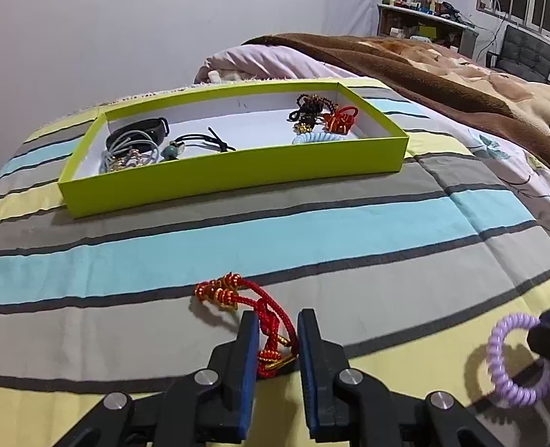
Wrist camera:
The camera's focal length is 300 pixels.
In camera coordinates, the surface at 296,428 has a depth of 4.1 inches.
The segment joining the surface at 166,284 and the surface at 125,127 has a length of 8.2 inches.
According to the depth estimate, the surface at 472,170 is 9.8 inches from the camera.
